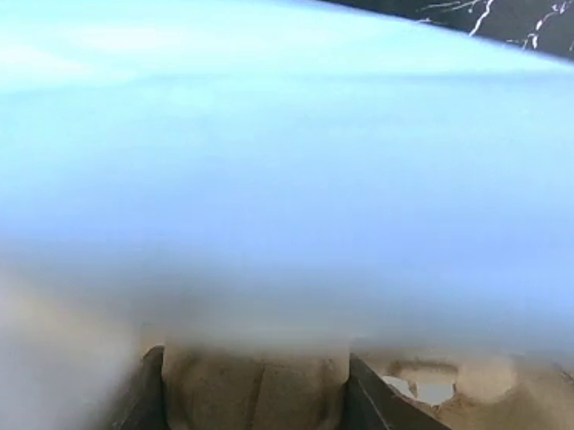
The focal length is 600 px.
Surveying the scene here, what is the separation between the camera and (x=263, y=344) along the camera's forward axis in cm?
11.7

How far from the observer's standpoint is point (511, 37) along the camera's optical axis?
11.33 inches

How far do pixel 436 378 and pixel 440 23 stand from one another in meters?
0.173

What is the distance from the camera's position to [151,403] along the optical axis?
0.337ft

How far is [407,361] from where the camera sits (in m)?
0.168

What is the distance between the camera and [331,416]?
0.120 m

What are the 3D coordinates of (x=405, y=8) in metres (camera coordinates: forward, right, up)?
(0.275, 0.051, 0.089)

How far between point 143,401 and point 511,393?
0.114 m

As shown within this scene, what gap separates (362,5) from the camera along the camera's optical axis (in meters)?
0.272

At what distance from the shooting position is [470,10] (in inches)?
10.98

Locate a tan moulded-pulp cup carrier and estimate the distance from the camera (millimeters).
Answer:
(254, 403), 117 millimeters

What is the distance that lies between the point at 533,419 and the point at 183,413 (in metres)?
0.109

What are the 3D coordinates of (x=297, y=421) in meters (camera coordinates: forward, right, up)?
(0.117, 0.002, -0.041)

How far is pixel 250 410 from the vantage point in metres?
0.117

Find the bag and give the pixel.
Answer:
(270, 165)
